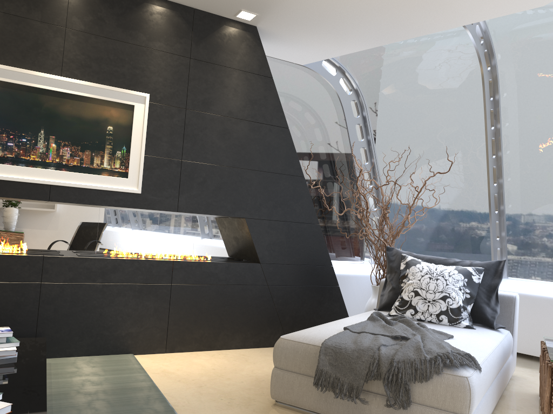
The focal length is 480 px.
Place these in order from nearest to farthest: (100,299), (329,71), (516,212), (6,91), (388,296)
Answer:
(6,91) → (100,299) → (388,296) → (516,212) → (329,71)

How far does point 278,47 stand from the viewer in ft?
15.8

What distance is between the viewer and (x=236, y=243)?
4.63 meters

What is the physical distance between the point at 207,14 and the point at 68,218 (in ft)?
6.82

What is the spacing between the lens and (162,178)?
12.8ft

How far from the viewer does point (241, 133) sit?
4.25m

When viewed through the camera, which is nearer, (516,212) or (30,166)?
(30,166)

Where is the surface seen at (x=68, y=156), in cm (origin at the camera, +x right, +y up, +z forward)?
(-155, 38, 357)

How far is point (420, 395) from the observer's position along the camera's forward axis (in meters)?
2.46

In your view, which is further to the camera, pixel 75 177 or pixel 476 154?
pixel 476 154

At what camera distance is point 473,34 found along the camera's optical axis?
14.7 feet

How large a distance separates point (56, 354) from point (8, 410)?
1635 millimetres

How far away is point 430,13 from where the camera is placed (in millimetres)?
3859

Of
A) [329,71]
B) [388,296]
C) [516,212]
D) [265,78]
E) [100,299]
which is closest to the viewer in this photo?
[100,299]

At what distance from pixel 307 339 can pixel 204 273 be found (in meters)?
1.45

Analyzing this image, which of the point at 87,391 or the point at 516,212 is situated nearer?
the point at 87,391

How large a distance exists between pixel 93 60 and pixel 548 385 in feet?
12.5

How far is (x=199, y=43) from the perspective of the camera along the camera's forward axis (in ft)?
13.4

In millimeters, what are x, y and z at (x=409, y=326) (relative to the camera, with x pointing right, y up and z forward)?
(873, -788, 3141)

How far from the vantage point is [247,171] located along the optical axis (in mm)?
4273

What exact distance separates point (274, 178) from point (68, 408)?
8.22 feet

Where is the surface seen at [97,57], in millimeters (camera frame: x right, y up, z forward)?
(-1377, 1149, 3685)

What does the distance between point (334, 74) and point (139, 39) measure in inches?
107
